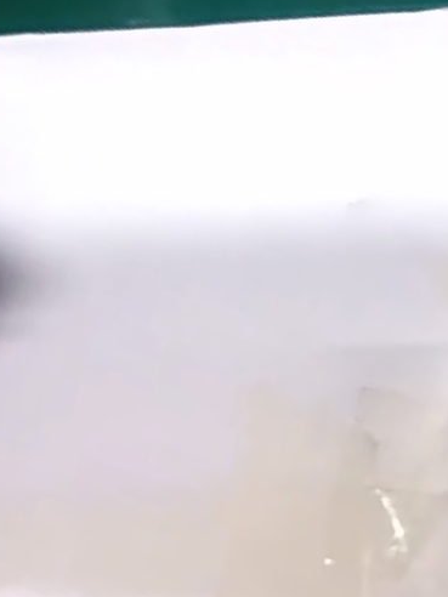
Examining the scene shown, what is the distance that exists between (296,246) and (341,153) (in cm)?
4.6

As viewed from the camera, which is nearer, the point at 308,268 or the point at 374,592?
the point at 374,592

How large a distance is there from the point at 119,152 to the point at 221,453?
0.138 metres

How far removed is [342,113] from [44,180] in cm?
12.4

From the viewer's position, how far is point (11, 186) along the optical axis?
0.362 meters

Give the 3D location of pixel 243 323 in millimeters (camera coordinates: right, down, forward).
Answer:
(7, 9, 317)

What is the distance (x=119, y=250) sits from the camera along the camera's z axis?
0.339 metres

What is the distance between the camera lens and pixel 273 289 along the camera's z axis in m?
0.322

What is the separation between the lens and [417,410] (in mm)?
272

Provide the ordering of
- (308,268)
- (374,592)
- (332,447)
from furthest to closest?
(308,268) > (332,447) > (374,592)

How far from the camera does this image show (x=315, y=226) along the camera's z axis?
0.333m

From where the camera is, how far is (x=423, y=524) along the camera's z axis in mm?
256

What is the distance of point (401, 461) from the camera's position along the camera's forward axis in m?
0.269

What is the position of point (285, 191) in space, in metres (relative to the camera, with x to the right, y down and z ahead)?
(0.024, -0.042, 0.343)

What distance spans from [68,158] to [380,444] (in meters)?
0.180

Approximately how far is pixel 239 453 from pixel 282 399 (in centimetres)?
2.3

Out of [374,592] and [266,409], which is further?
[266,409]

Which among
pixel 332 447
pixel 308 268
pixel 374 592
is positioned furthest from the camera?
pixel 308 268

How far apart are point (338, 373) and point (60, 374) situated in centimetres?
9.8

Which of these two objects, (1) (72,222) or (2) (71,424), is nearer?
(2) (71,424)

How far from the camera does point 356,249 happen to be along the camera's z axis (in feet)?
1.067

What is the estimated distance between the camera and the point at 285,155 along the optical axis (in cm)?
35.0

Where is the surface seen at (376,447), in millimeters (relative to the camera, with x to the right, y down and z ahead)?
(48, 47, 275)
